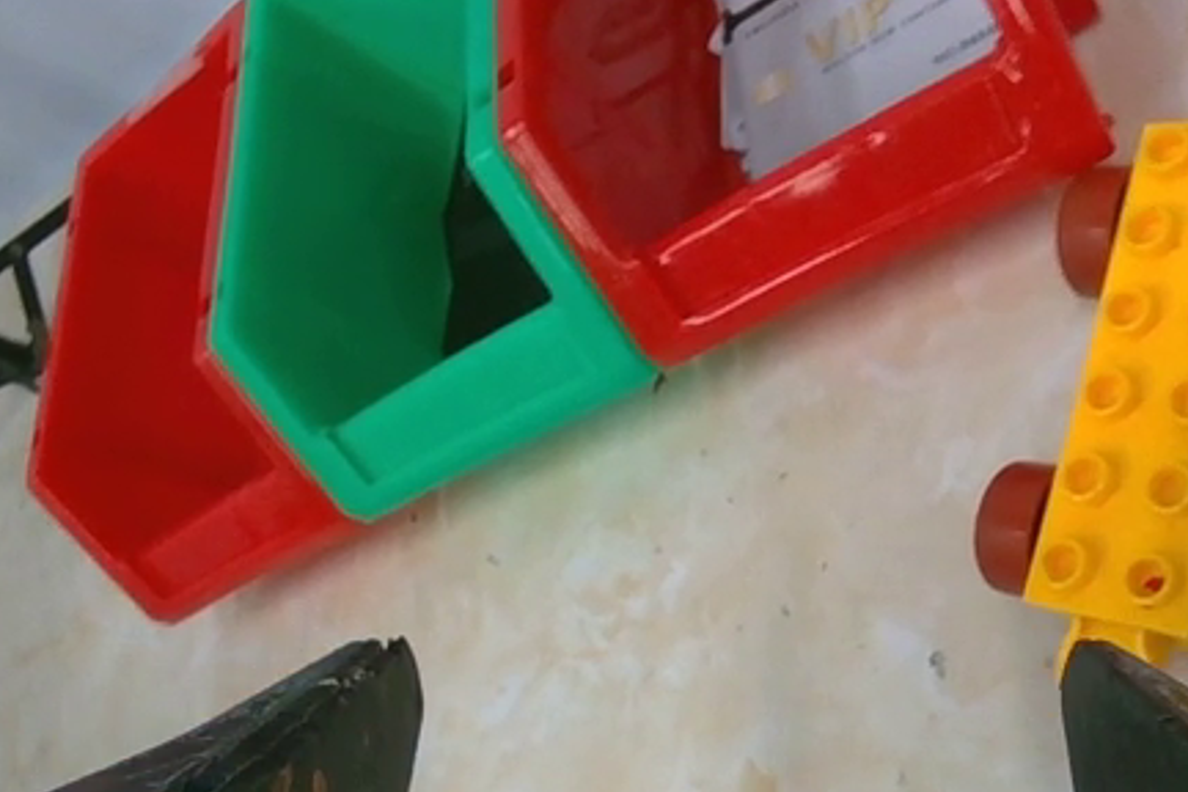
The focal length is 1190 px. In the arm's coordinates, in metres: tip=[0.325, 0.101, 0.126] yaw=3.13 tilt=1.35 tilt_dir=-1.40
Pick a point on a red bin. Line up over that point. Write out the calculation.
Red bin: at (166, 479)
Spot straight below the gripper: (1099, 788)
Gap right in the picture ≈ -0.319 m
Gap up in the picture ≈ 0.138 m
Picture right, in the arm's axes = (cos(yaw), sin(yaw)) = (cos(3.13), sin(3.13)) = (-1.000, 0.012)
Picture up, in the arm's axes = (-sin(yaw), cos(yaw)) = (-0.012, -1.000)
Move = gap right · picture right + gap up · picture up = -0.319 · (-1.000, 0.012) + 0.138 · (-0.012, -1.000) = (0.317, -0.142) m
New position = tip + move = (0.325, 0.101) + (0.317, -0.142) = (0.642, -0.041) m
Distance to move = √(0.317² + (-0.142)²) = 0.347 m
Already lined up (within 0.02 m)? 0.347 ≥ 0.02, so no
